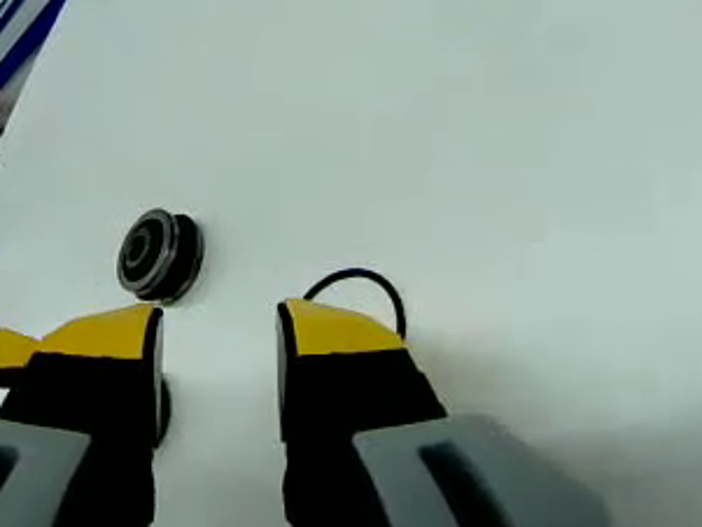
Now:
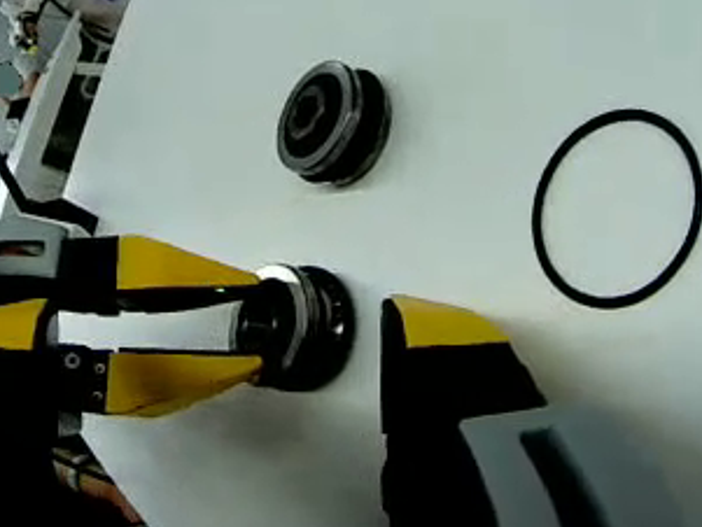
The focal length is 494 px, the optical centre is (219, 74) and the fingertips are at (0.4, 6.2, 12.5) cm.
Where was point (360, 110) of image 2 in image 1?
[175, 250]
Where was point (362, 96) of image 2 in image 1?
[178, 239]
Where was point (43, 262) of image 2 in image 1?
out of view
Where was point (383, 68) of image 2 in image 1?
[201, 212]
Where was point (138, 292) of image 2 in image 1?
[5, 371]
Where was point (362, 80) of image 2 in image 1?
[180, 225]
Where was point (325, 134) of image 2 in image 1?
[149, 266]
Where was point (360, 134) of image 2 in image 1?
[175, 268]
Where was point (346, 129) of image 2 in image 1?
[164, 264]
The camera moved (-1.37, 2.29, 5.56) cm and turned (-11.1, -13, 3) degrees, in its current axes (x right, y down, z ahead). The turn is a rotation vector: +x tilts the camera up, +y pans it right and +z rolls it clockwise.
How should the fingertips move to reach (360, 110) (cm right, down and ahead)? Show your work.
Same point in image 1: (175, 250)
Lens distortion: too large to triangulate
Depth by eye: about 15.3 cm
Right of the camera: about 4.5 cm
Down from the camera: about 1.2 cm
Offset = (right, down, depth) - fingertips = (4.5, 1.2, 15.3) - (0.4, 6.2, 12.5) = (4.1, -5.0, 2.8) cm
Between the fingers? no
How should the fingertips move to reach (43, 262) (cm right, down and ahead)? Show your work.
Same point in image 1: out of view, so can't triangulate
Depth by eye: about 15.7 cm
Right of the camera: about -6.2 cm
Down from the camera: about 6.6 cm
Offset = (right, down, depth) - fingertips = (-6.2, 6.6, 15.7) - (0.4, 6.2, 12.5) = (-6.6, 0.4, 3.2) cm
Between the fingers? no
